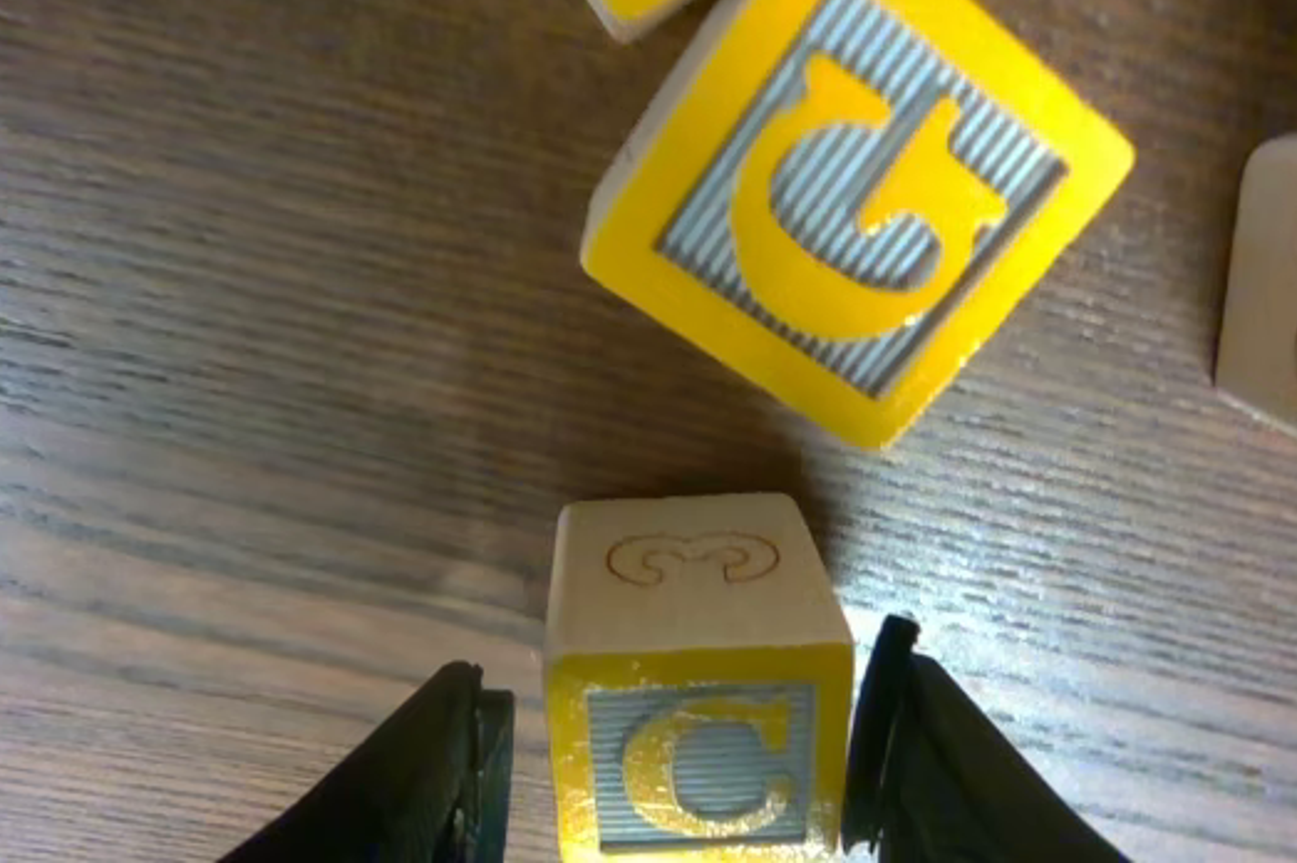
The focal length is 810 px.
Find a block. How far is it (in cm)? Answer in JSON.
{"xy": [700, 638], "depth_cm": 7.5}
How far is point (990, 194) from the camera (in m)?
0.060
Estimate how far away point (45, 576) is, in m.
0.105
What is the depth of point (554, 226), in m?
0.090
